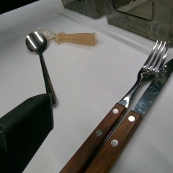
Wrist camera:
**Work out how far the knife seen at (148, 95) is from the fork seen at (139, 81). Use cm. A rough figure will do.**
around 2 centimeters

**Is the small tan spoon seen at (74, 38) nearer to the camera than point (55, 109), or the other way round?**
point (55, 109)

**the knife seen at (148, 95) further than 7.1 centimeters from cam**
yes

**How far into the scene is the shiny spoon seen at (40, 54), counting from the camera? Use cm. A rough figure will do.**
around 28 centimeters

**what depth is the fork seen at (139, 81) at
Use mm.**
around 174 millimeters

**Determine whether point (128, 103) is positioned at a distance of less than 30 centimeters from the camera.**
yes

